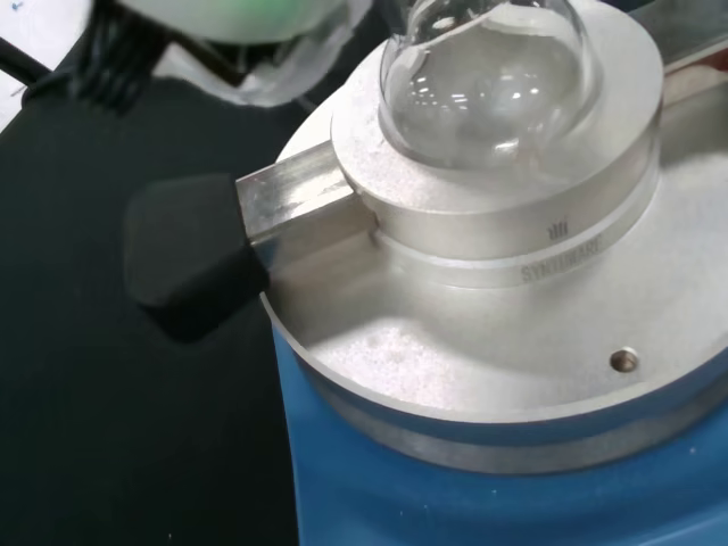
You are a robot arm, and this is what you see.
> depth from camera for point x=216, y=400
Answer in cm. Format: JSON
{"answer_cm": 28.0}
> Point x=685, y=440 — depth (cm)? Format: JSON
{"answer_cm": 16.5}
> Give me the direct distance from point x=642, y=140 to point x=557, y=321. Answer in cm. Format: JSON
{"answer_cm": 4.3}
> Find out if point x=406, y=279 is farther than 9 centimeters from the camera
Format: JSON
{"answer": true}
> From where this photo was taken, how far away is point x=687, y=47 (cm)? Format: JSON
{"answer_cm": 16.2}
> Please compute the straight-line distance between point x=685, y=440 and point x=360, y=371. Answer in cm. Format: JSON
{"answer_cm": 7.8}
